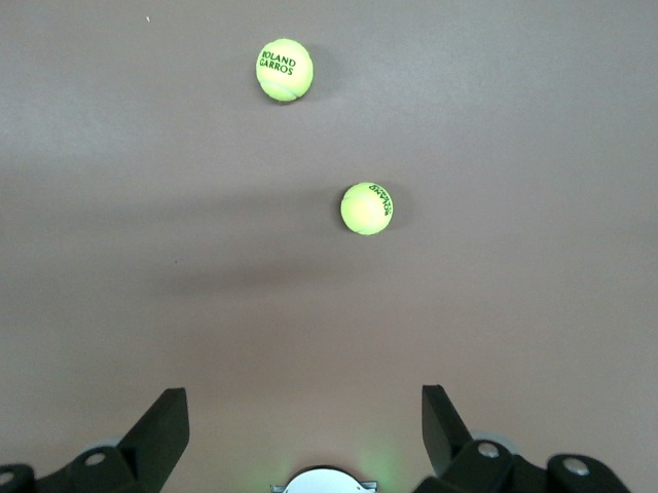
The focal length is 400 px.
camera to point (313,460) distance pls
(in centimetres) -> 68.7 cm
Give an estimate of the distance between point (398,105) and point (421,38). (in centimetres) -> 8.3 cm
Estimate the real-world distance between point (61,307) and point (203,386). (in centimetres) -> 25.1 cm
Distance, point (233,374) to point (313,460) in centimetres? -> 21.3 cm
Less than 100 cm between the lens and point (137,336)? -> yes
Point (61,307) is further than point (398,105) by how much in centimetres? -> 9.6 cm
